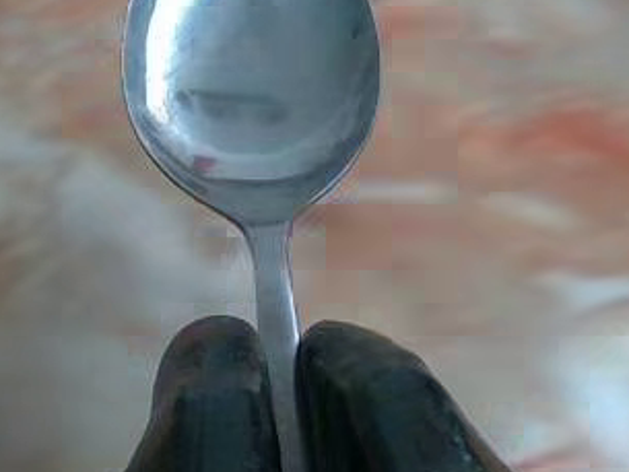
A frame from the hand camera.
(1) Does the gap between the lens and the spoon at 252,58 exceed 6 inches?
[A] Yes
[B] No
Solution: [B]
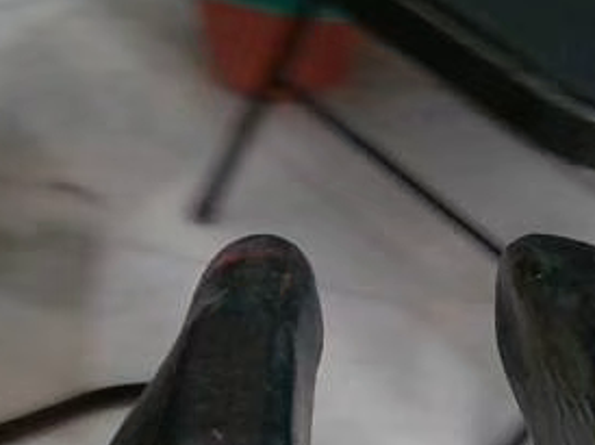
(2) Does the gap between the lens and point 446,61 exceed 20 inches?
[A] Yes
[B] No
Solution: [A]
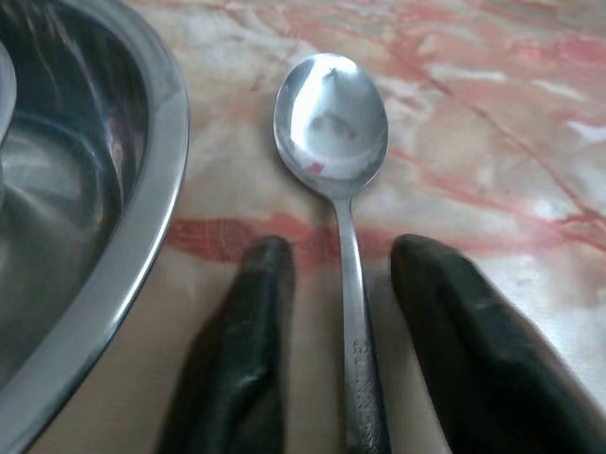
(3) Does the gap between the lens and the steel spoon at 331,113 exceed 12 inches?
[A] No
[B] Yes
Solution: [A]
